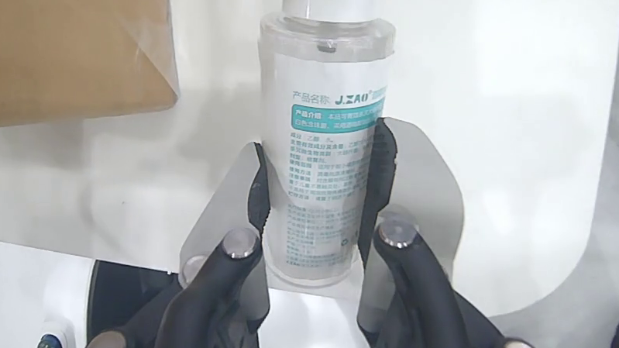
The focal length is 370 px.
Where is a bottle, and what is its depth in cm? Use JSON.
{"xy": [327, 47], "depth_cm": 9.7}
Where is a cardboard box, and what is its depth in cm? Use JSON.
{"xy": [4, 33], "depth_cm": 10.6}
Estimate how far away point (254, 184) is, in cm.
11.0
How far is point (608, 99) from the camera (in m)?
0.151
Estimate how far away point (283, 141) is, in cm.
11.3
